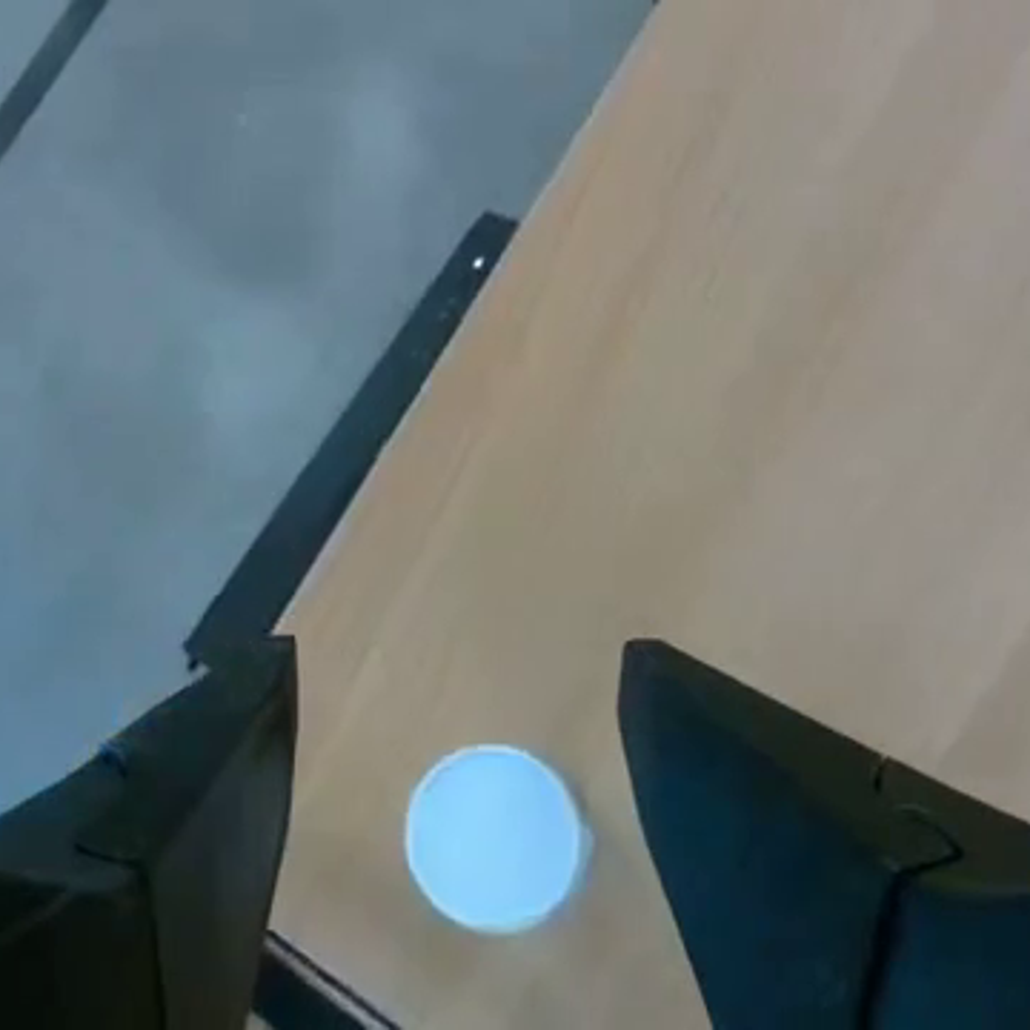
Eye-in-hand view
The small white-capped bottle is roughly 3 centimetres across.
